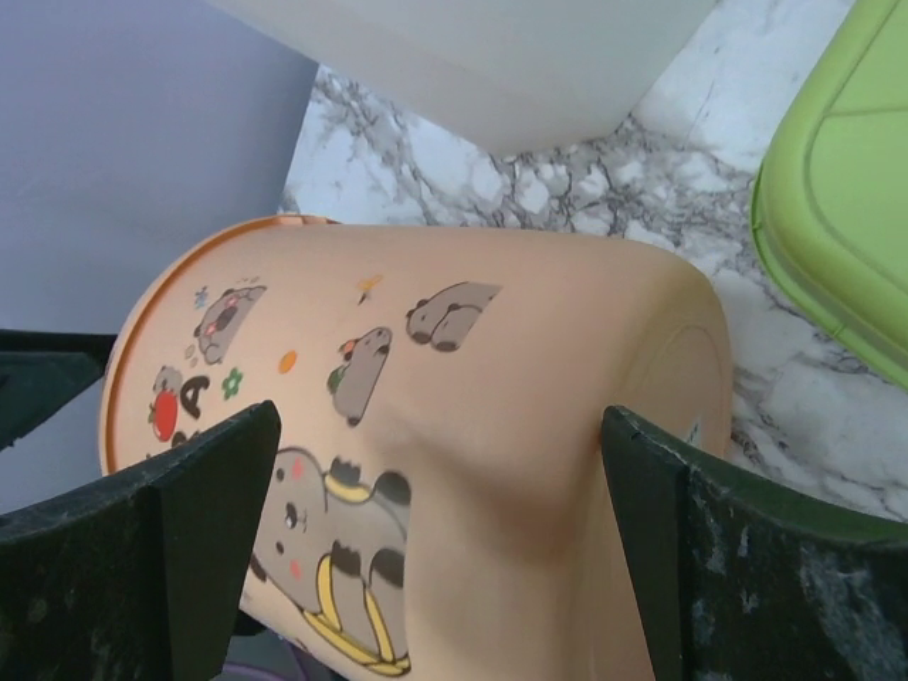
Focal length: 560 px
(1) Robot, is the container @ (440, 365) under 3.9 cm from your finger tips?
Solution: Yep.
